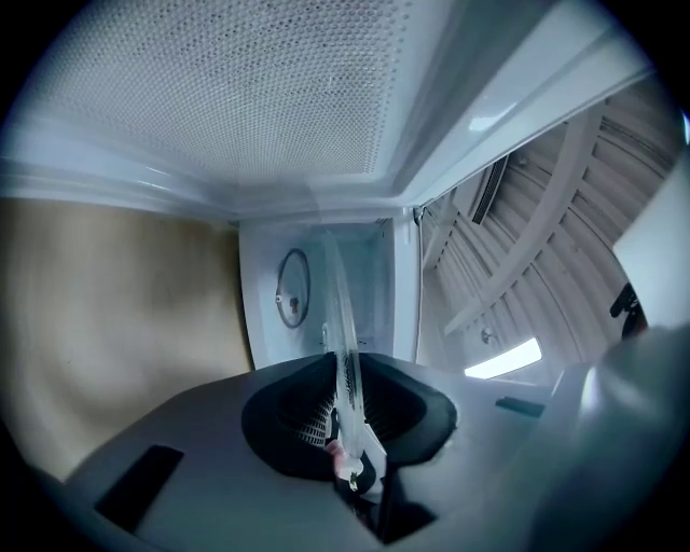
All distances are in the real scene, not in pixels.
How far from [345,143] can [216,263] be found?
0.659 ft

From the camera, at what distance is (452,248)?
118.28 inches

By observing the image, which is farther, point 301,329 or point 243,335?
point 301,329

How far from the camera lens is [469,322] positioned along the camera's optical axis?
93.65 inches

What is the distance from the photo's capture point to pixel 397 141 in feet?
0.243

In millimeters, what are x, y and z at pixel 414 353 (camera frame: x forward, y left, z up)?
(199, -93, -104)

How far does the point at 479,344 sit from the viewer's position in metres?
2.139

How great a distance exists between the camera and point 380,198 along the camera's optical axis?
14.6cm

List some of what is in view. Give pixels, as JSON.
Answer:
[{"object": "plate", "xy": [342, 357]}]

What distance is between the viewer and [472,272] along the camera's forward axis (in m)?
2.404

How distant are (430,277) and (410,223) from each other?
397.3 centimetres

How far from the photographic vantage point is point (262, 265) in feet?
0.713

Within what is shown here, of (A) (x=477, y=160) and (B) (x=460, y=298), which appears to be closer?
(A) (x=477, y=160)

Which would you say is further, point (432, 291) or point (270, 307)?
point (432, 291)

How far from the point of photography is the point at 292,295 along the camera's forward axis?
338 millimetres

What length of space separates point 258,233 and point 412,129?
0.207m

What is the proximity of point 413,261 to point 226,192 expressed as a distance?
0.681 ft

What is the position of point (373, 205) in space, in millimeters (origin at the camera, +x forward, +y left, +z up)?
(165, -30, 75)
